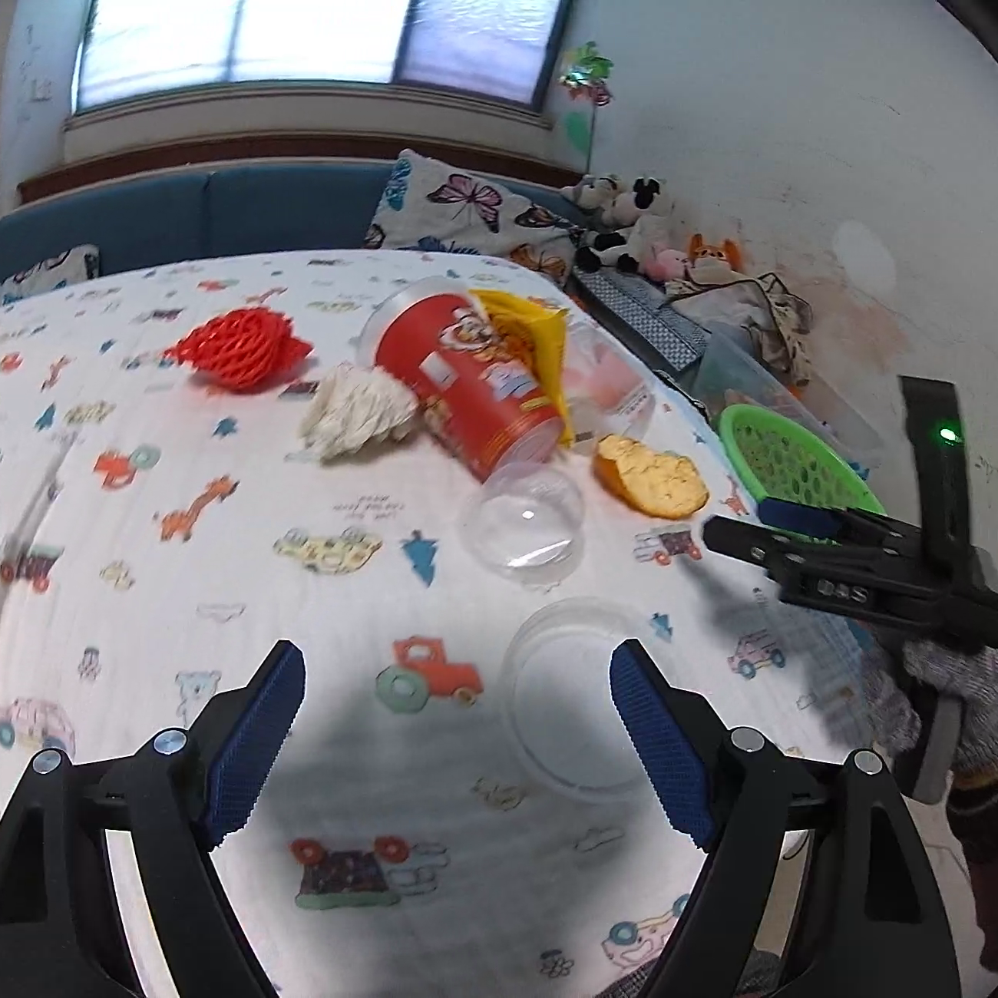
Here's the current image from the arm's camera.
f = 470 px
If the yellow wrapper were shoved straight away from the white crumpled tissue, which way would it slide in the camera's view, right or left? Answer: right
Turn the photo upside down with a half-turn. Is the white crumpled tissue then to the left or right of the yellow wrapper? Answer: right
